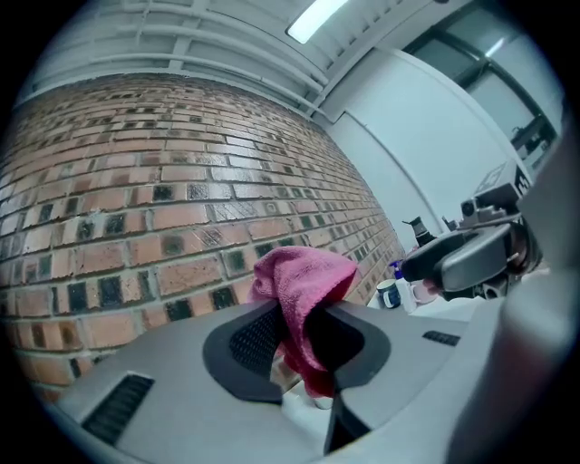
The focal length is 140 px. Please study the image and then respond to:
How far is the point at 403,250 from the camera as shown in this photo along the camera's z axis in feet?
3.667

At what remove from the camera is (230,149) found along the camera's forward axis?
0.396m

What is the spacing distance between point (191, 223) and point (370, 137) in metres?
1.710

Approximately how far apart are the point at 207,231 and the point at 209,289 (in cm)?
11.5

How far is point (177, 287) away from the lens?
0.590 ft

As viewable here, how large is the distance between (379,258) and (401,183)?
0.913m

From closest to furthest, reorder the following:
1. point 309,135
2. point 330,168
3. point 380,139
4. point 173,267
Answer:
point 173,267
point 330,168
point 309,135
point 380,139

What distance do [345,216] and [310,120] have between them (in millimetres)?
1452

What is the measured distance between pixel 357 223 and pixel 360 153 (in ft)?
3.596

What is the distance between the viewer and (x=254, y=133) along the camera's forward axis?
1.726ft

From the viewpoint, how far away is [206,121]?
0.390 metres

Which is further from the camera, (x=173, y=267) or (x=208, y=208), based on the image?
(x=208, y=208)

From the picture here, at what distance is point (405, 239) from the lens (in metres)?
1.094

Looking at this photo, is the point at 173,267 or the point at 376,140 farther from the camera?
the point at 376,140

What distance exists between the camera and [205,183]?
0.968 feet

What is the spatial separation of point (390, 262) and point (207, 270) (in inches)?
37.37

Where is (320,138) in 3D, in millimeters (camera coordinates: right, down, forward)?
(272, -877, 1146)

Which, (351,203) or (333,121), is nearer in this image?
(351,203)

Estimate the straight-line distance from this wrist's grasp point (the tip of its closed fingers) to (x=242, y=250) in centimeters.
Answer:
20.6

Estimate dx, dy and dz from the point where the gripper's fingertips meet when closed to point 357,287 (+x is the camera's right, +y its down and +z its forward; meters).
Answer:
(0.230, 0.156, 0.336)

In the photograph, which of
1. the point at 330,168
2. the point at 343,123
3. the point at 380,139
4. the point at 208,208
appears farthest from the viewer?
the point at 343,123

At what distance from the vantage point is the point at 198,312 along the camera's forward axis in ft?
0.597

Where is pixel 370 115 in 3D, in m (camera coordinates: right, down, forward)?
(0.857, -1.255, 1.110)

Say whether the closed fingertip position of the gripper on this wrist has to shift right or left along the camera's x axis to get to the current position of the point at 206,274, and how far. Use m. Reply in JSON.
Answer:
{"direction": "left", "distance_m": 0.164}

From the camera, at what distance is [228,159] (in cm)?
37.3

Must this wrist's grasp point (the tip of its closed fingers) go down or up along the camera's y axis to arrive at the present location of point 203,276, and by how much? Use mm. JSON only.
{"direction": "down", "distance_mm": 31}

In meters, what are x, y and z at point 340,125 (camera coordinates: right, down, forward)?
(0.598, -1.293, 1.394)
